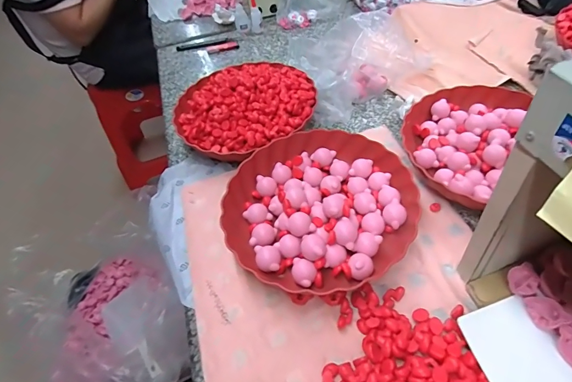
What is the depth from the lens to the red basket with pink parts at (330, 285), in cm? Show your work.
Opposite edges: (221, 212), (421, 212)
True size across the line of sight ~ 26.6 cm
Size in pixels = 421 - 221 = 200 px
Focal length ~ 350 px
Depth = focal length * true size / size in pixels = 350 * 26.6 / 200 = 46.5 cm
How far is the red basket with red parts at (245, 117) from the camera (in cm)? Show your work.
Opposite edges: (182, 140), (306, 74)
True size across the line of sight ~ 24.0 cm
Size in pixels = sqrt((306 - 182)**2 + (140 - 74)**2) = 140 px
Depth = focal length * true size / size in pixels = 350 * 24.0 / 140 = 60.0 cm
